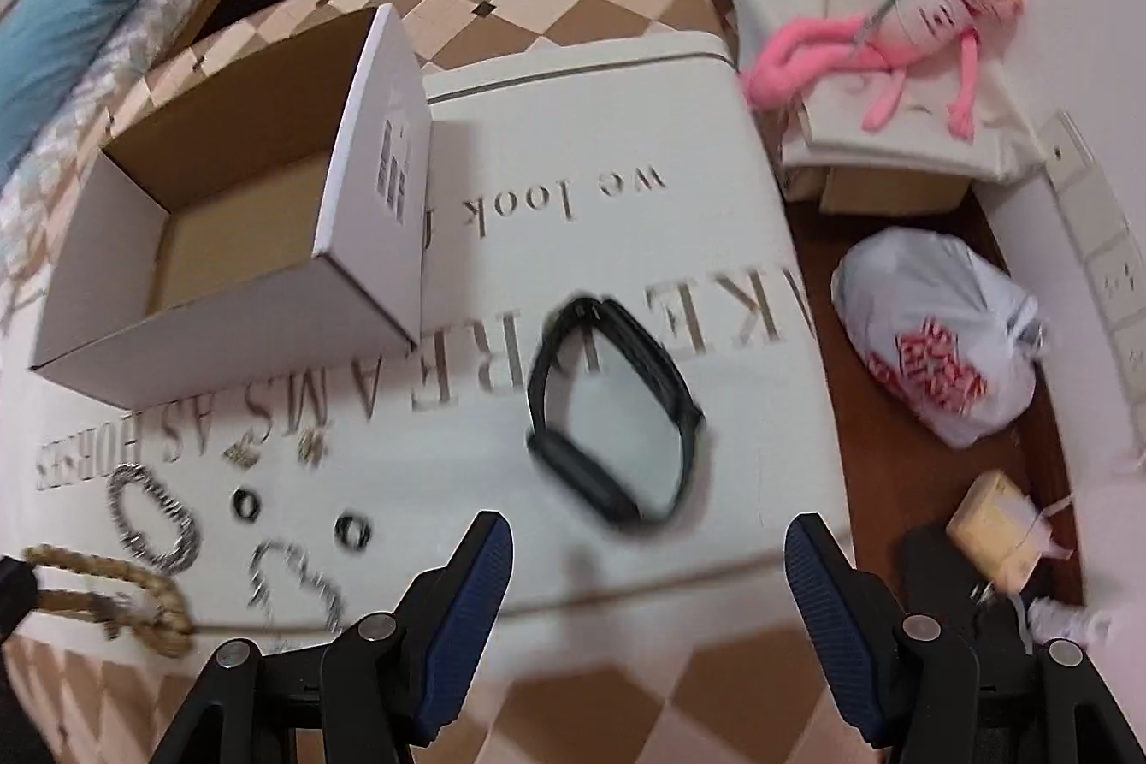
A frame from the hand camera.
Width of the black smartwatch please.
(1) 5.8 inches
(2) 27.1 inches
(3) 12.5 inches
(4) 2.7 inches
(4) 2.7 inches
